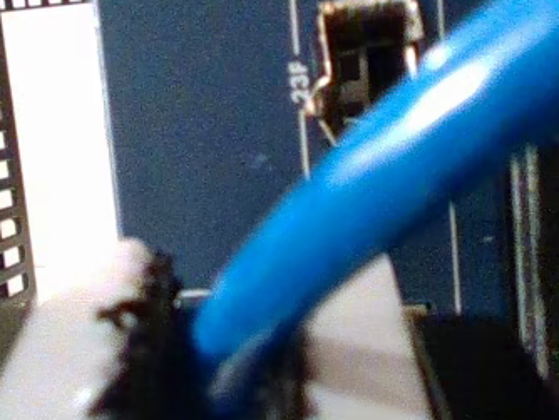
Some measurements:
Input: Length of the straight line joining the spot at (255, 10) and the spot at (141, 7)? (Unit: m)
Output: 0.013 m
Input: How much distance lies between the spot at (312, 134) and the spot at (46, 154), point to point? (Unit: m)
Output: 0.638 m
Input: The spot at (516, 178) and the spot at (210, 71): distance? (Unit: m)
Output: 0.037 m
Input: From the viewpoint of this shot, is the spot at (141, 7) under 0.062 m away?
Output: no
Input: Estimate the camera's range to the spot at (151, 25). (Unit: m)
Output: 0.120 m
